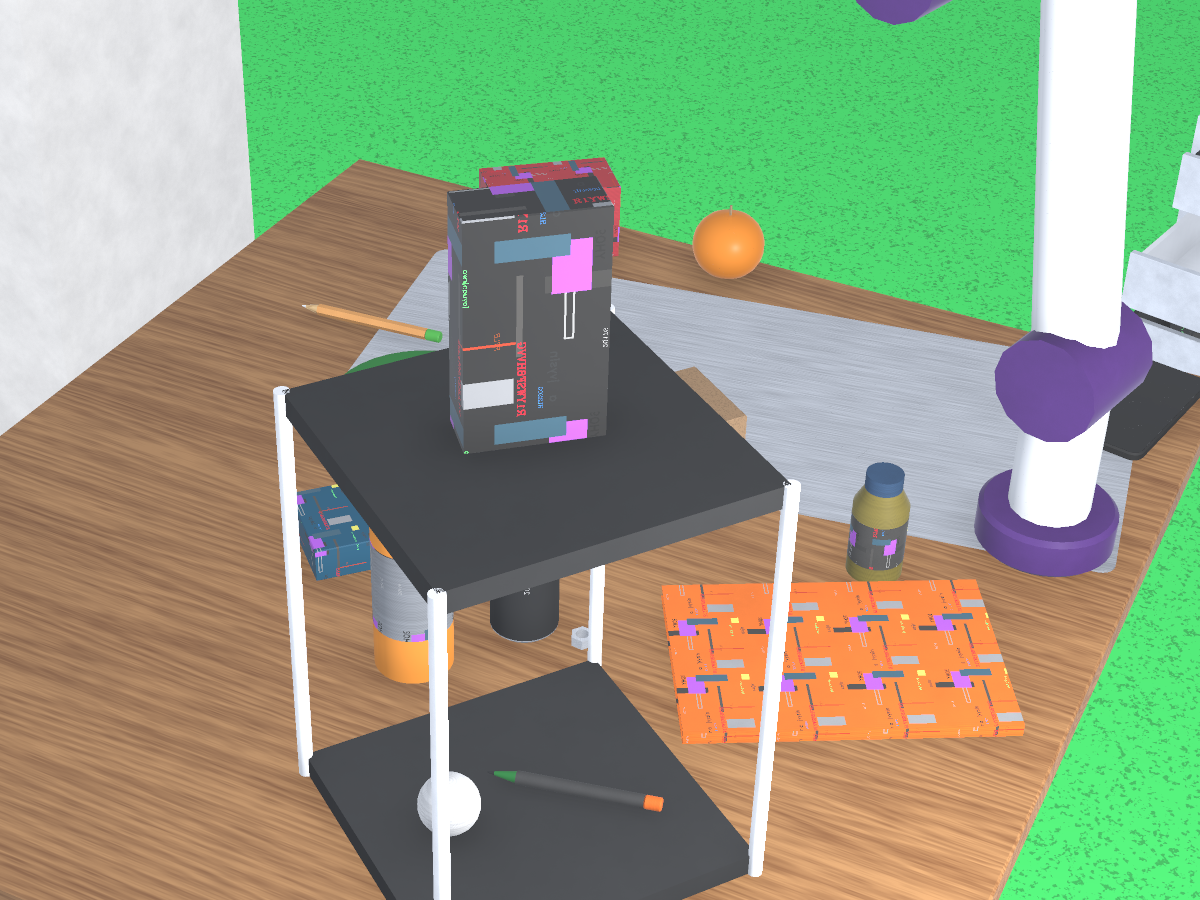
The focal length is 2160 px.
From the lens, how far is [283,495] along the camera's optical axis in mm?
1380

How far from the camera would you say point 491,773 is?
1.49 metres

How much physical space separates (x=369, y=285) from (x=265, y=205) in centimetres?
204.7

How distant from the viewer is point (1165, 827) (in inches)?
108.77

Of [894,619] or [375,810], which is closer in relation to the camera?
[375,810]

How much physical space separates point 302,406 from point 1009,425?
797mm

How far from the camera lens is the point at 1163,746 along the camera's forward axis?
288.9 cm

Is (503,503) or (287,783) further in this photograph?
(287,783)

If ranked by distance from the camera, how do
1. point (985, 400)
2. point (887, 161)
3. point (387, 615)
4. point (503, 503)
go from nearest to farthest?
1. point (503, 503)
2. point (387, 615)
3. point (985, 400)
4. point (887, 161)

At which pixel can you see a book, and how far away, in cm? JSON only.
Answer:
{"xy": [839, 662], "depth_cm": 162.0}

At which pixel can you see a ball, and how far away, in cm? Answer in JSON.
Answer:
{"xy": [459, 800], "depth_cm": 142.6}

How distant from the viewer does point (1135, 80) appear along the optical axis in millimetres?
4637

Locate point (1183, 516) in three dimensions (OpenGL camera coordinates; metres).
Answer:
(0.899, -0.102, -3.324)

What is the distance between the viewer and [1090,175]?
1.56 m

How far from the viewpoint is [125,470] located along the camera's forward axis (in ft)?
5.96

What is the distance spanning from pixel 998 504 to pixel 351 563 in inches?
20.59

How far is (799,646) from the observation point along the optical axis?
1634mm

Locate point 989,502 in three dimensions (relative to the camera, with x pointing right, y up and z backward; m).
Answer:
(0.316, -0.043, -1.750)

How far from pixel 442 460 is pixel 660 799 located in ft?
1.08
